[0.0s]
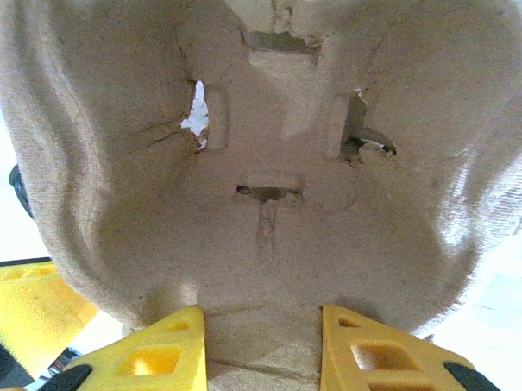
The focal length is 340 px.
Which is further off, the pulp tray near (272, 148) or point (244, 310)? pulp tray near (272, 148)
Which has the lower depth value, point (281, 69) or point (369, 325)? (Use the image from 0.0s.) point (369, 325)
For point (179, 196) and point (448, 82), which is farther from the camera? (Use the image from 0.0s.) point (179, 196)
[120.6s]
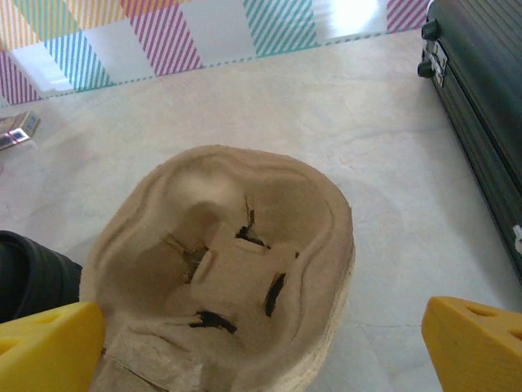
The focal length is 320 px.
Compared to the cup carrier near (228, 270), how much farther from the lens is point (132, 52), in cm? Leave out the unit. 33.3
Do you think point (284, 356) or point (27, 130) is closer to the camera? point (284, 356)
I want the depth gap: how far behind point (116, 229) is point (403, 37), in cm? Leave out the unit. 21.5
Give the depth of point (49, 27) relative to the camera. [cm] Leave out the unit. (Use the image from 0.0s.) 6.1
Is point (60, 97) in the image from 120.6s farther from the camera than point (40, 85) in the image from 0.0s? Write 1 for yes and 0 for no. 1
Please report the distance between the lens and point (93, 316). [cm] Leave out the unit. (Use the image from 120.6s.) 8.9
